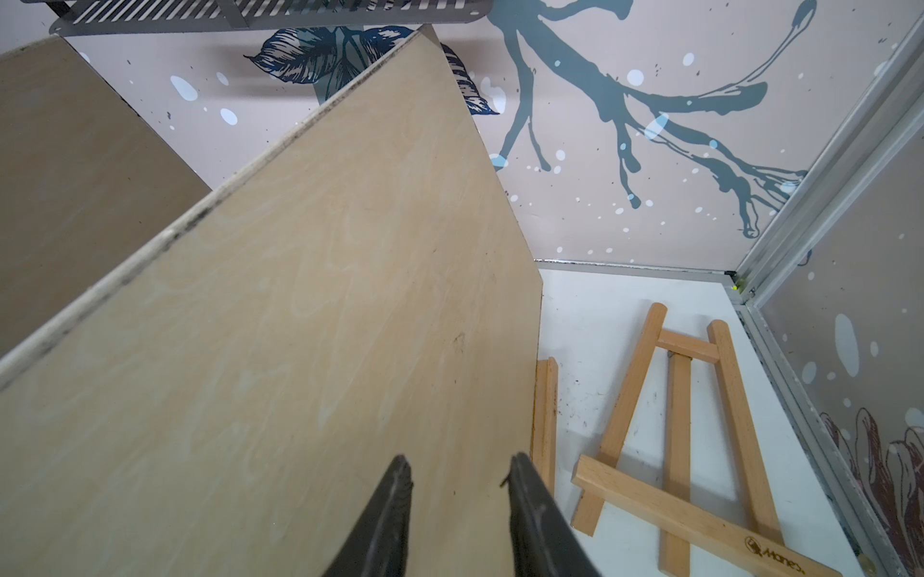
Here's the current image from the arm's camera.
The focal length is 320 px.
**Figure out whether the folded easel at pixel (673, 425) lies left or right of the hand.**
right

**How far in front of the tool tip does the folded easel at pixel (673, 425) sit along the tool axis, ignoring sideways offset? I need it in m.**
around 0.188 m

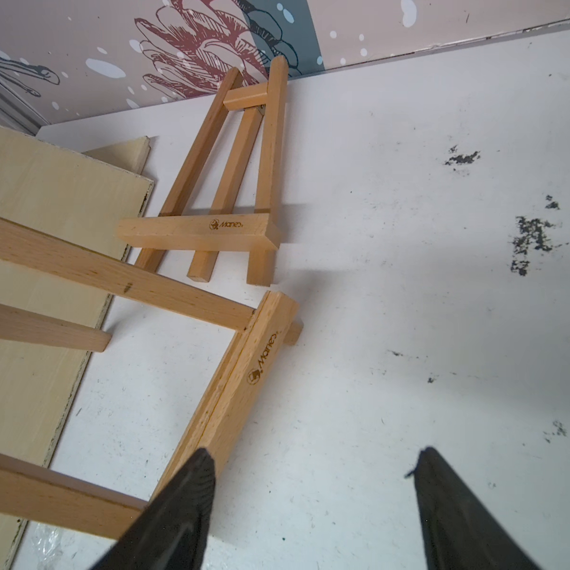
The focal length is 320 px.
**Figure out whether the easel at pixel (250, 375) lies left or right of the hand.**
left

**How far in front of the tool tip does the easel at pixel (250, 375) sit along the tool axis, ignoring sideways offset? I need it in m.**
around 0.099 m

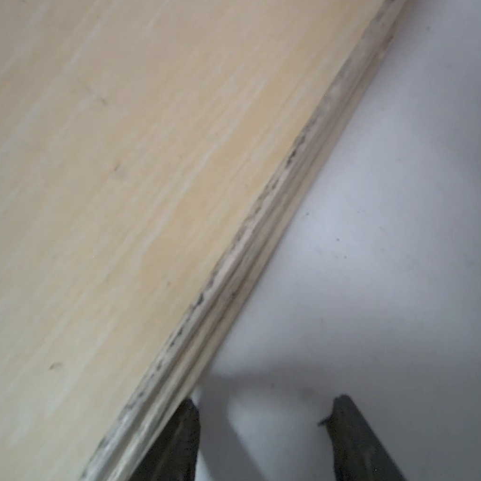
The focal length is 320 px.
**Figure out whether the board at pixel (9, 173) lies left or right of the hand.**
left

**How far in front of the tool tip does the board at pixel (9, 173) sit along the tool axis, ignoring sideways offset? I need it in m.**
around 0.034 m

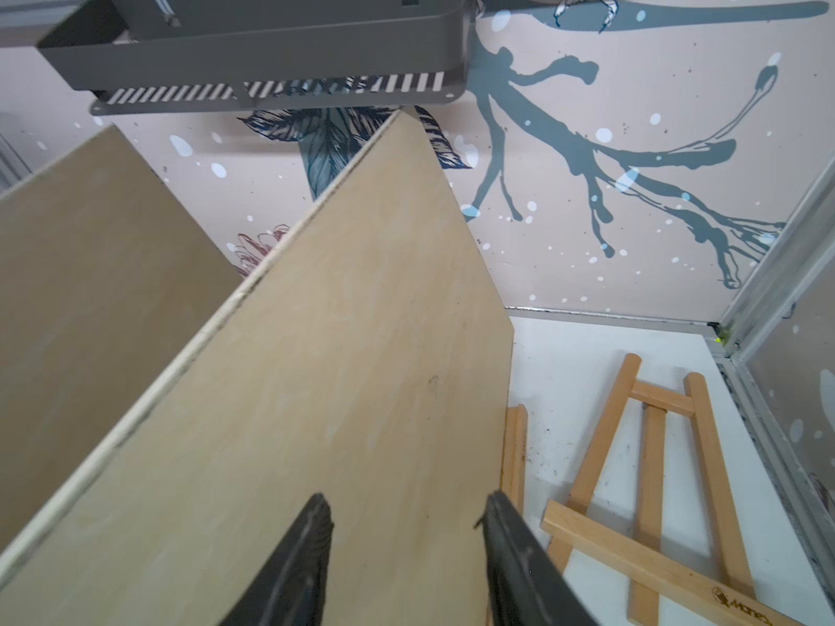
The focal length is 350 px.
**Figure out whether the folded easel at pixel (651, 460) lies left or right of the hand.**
right

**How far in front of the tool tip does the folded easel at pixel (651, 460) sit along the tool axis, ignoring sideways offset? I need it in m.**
around 0.217 m

